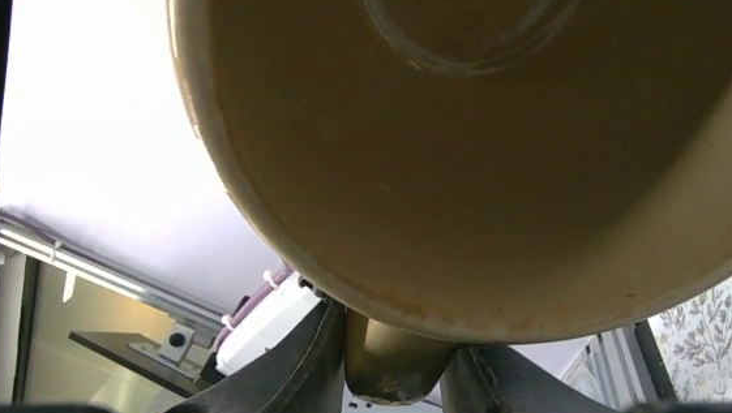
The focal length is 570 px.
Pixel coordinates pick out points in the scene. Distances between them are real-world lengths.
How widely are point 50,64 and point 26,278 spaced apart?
1596 mm

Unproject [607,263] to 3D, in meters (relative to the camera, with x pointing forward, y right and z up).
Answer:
(0.088, 0.039, -0.009)

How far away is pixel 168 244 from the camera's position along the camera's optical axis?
2.821ft

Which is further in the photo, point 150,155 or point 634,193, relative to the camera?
point 150,155

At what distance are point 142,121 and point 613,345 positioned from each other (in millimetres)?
706

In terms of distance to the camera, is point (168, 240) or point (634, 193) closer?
point (634, 193)

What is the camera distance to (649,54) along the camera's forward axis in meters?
0.099

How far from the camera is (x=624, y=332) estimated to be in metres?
0.733

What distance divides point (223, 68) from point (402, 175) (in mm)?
39

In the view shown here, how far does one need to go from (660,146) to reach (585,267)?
0.026 meters

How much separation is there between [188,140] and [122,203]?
0.519 feet

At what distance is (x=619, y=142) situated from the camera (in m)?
0.099

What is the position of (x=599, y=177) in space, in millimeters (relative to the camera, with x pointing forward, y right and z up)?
(98, 42, 5)

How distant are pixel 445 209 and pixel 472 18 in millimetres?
40

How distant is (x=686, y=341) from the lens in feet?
1.953

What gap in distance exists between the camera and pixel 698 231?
0.272ft

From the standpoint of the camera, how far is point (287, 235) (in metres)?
0.082

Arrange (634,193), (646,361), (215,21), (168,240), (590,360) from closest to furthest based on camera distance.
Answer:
1. (215,21)
2. (634,193)
3. (646,361)
4. (590,360)
5. (168,240)

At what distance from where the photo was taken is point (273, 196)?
83 mm

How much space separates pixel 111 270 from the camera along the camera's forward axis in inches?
34.89

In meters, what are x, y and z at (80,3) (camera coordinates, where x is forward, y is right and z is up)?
(0.722, -0.352, 0.251)

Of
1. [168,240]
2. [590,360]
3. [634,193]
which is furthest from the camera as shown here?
[168,240]

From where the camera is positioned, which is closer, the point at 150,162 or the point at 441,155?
the point at 441,155
